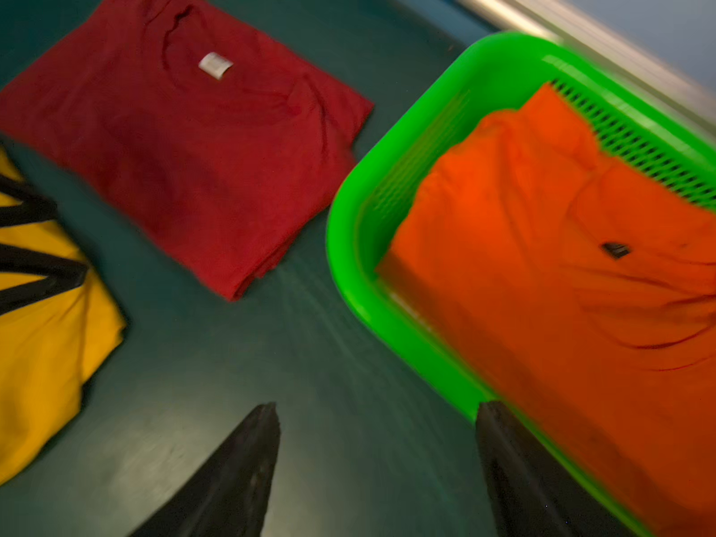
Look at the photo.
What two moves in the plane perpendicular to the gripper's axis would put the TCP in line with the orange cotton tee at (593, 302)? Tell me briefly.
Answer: Move the gripper 19.1 cm right and 5.7 cm down.
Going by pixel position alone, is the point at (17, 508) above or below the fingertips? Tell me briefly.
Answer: The point at (17, 508) appears below the fingertips in the photo.
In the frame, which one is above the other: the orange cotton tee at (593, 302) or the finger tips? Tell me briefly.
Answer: The orange cotton tee at (593, 302) appears above the finger tips in the frame.
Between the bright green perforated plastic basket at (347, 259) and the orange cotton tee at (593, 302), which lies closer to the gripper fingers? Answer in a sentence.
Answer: Of the bright green perforated plastic basket at (347, 259) and the orange cotton tee at (593, 302), the one closer to the gripper's fingertips is the bright green perforated plastic basket.
